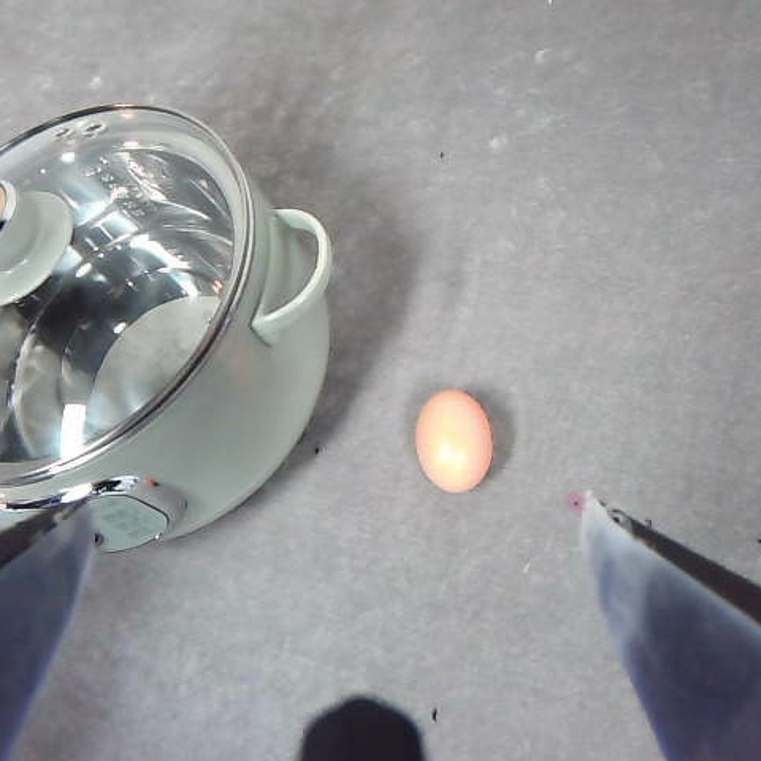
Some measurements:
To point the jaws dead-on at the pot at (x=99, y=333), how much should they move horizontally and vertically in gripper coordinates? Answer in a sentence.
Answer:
It's 176 mm left and 78 mm down.
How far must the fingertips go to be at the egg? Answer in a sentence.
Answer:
It measures 261 mm.
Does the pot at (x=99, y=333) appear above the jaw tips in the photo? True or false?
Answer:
True.
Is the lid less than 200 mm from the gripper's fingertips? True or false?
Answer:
false
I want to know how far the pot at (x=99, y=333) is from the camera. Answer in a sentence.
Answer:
The pot sits about 497 mm away.
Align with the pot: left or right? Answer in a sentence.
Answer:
For the pot, it's left.
